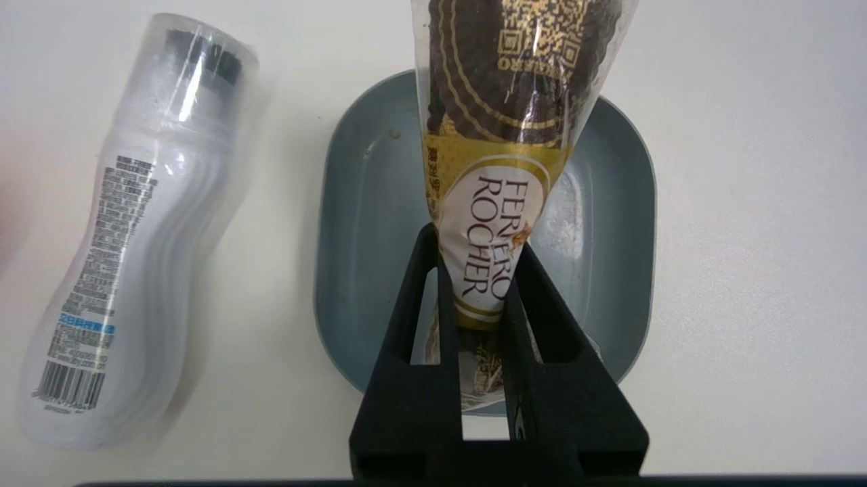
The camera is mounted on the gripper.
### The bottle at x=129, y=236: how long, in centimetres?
I'd guess 15.5 cm.

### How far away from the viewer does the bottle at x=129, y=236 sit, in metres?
Its depth is about 0.149 m.

